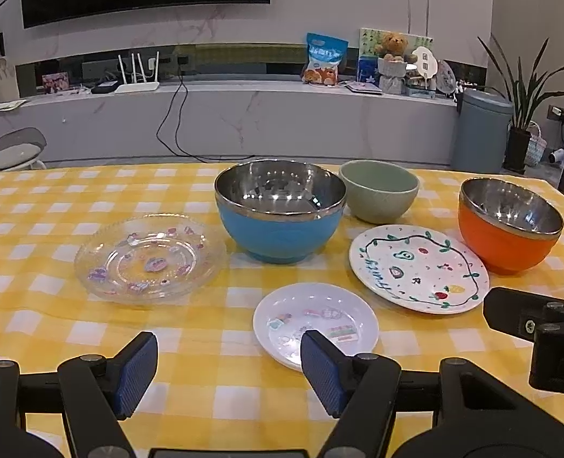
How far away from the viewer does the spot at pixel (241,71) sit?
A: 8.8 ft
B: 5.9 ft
B
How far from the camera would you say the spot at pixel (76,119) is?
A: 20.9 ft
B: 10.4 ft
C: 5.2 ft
C
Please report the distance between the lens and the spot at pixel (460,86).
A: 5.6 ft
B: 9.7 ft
A
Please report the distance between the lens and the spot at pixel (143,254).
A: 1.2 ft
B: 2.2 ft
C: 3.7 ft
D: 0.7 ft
A
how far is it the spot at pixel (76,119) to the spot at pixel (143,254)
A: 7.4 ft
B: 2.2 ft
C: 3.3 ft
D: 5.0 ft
D
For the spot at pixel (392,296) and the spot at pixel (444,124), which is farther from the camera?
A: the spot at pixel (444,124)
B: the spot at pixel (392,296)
A
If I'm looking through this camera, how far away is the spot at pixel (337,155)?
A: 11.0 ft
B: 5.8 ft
B
